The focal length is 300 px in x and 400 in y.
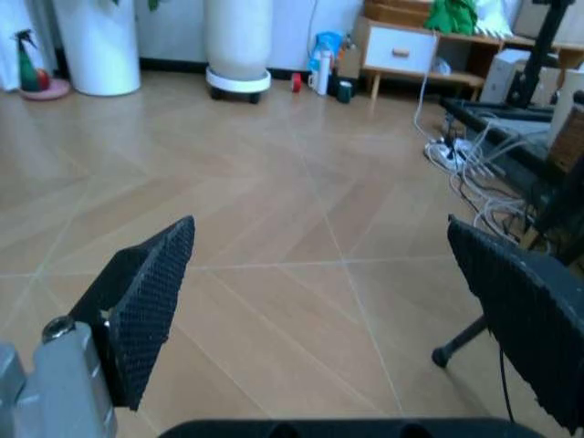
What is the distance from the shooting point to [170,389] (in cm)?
58.4

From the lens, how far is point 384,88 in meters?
2.38

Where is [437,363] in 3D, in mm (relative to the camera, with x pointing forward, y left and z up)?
(696, -352, -254)

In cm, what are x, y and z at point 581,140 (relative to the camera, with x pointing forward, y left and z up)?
(112.1, -111.9, 23.1)

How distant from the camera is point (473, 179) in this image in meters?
1.39

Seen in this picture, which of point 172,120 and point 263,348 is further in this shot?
point 172,120

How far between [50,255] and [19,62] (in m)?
1.14

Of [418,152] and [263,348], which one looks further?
[418,152]

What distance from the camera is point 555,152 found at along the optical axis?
1.20 m

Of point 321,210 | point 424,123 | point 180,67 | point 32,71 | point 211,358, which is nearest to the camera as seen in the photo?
point 211,358

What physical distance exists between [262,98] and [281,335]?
142.5 centimetres

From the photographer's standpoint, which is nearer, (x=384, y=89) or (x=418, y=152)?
(x=418, y=152)

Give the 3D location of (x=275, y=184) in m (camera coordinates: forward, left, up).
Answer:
(1.166, 0.055, 0.106)

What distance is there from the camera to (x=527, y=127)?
1.58 meters

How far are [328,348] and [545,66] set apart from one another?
2.19 meters

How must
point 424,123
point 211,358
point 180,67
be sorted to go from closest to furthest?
point 211,358, point 424,123, point 180,67

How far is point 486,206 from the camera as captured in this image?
3.972ft

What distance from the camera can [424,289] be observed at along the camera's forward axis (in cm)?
86.1

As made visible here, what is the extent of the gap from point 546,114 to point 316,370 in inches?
76.02

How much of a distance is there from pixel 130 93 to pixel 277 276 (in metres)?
1.40

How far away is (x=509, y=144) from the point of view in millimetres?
1331

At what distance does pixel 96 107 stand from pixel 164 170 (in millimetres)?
673

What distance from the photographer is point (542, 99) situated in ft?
6.40
